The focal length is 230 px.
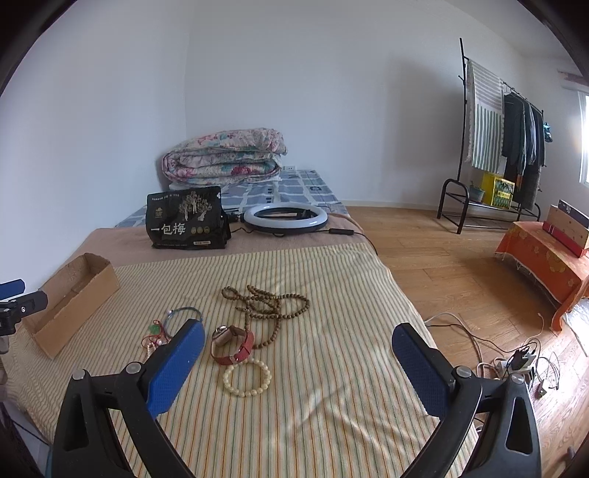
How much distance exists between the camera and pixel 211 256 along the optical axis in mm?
519

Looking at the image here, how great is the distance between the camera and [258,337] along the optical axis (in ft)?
1.019

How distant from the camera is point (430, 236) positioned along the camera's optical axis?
1.377 m

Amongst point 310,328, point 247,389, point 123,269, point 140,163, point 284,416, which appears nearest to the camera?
point 284,416

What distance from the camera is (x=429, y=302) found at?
0.833 meters

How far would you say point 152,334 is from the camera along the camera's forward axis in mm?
296

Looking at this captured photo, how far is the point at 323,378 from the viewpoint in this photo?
0.252 m

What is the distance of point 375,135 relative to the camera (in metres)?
1.560

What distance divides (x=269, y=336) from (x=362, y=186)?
5.705ft

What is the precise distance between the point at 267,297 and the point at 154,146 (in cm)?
126.7

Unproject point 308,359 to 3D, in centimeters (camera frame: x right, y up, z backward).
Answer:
(1.6, -13.7, -27.8)

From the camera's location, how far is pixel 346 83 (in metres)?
1.335

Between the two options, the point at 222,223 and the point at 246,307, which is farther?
the point at 222,223

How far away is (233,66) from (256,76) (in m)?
0.213

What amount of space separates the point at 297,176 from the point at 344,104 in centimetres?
73.1

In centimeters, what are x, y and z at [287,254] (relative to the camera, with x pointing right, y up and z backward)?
(-2.0, 0.3, -51.0)

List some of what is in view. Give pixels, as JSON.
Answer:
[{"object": "orange-draped table", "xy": [545, 257]}, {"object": "clothes rack", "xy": [462, 116]}, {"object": "watch", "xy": [234, 344]}]
